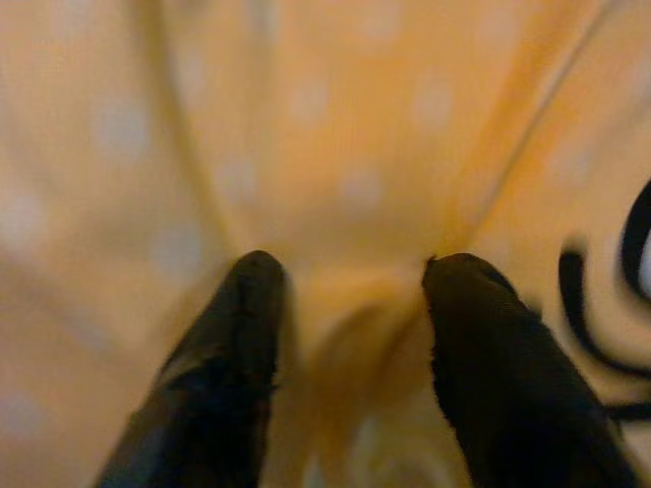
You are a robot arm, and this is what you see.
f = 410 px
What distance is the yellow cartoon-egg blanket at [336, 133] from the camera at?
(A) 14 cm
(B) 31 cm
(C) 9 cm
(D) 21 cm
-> C
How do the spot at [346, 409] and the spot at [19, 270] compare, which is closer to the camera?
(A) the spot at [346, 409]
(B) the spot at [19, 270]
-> B
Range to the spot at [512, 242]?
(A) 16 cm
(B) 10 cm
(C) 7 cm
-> B
